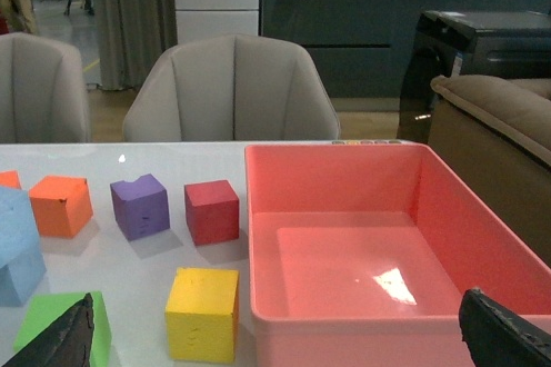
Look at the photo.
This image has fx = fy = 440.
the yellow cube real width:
62 millimeters
